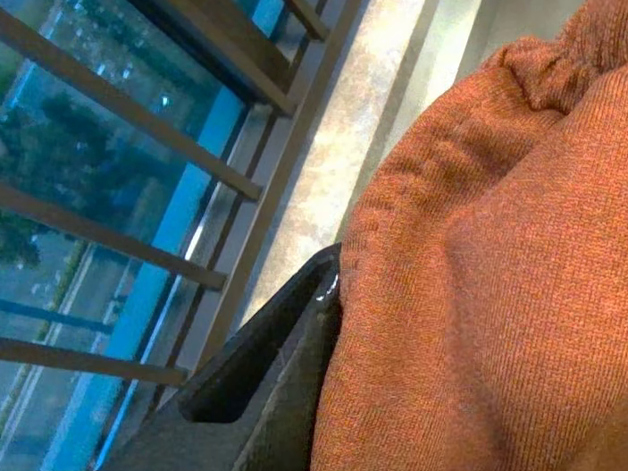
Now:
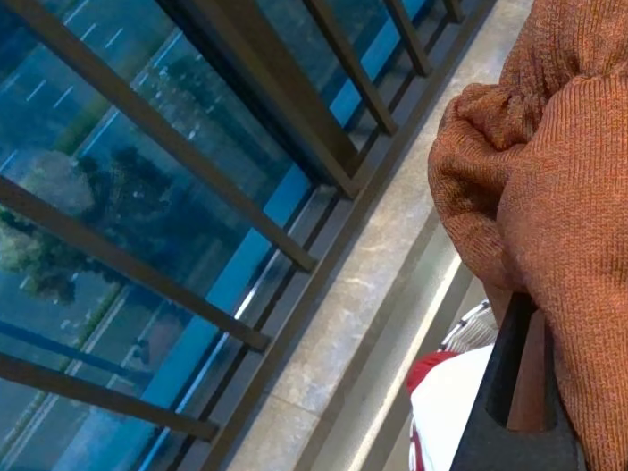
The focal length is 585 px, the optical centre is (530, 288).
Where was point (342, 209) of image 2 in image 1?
[281, 128]
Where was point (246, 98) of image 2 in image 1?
[146, 10]
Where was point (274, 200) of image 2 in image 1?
[208, 129]
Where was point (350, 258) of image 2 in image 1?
[299, 181]
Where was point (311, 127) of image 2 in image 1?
[229, 38]
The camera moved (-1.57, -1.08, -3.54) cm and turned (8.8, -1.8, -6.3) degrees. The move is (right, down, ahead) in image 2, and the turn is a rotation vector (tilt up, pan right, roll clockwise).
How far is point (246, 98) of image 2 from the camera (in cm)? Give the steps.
Match in image 1: (146, 10)
Lens distortion: small
Corrected for the turn = (146, 10) rotated by (-8.8, 1.8, 6.3) degrees = (219, 82)
Shift in x = 219 − 246 = -27 px
Pixels from centre = 219 − 530 = -311 px
Depth = (focal length × move right − pixels from centre × move ahead) ÷ shift = (585 × (-1.57) − (-311) × (-3.54)) ÷ (-27) = (-918.45 − 1100.94) ÷ (-27) = -2019.39 ÷ (-27) = 74.8 cm
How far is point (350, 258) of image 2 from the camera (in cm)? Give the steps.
Match in image 1: (299, 181)
Lens distortion: small
Corrected for the turn = (299, 181) rotated by (-8.8, 1.8, 6.3) degrees = (332, 250)
Shift in x = 332 − 350 = -18 px
Pixels from centre = 332 − 530 = -198 px
Depth = (focal length × move right − pixels from centre × move ahead) ÷ shift = (585 × (-1.57) − (-198) × (-3.54)) ÷ (-18) = (-918.45 − 700.92) ÷ (-18) = -1619.37 ÷ (-18) = 90.0 cm
